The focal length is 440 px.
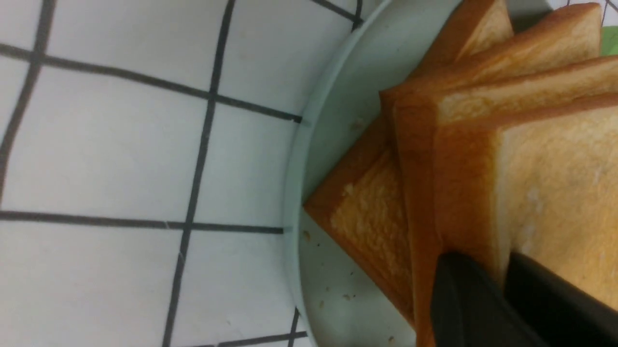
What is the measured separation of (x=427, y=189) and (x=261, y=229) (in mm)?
58

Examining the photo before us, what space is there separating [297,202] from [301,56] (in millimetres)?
49

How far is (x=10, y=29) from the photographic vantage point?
0.096m

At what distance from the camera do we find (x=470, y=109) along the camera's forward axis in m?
0.117

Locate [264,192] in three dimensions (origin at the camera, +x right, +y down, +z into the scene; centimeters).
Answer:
(-1.6, 0.5, 14.6)

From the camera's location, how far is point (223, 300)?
0.470ft

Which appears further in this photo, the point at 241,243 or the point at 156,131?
the point at 241,243

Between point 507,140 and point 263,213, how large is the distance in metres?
0.079

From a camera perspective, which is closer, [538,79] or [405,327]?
[538,79]

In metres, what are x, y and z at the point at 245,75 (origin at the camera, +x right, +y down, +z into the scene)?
(-0.020, -0.032, 0.135)

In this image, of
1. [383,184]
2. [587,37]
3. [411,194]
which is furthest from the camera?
[587,37]

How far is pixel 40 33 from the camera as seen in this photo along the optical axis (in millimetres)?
99

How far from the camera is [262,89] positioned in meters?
0.139

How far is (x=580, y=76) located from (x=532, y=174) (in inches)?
2.04

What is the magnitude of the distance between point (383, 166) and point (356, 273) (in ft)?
0.163

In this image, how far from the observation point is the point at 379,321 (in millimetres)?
189

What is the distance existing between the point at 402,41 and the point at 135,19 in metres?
0.094

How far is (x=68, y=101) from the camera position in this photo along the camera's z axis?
0.106 m

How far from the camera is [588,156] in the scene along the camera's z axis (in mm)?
124

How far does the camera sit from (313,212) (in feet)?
0.485

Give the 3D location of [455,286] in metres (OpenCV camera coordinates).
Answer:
(0.032, 0.024, 0.098)

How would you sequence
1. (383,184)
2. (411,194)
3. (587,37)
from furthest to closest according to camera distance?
1. (587,37)
2. (383,184)
3. (411,194)

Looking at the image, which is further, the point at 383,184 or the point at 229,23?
the point at 383,184
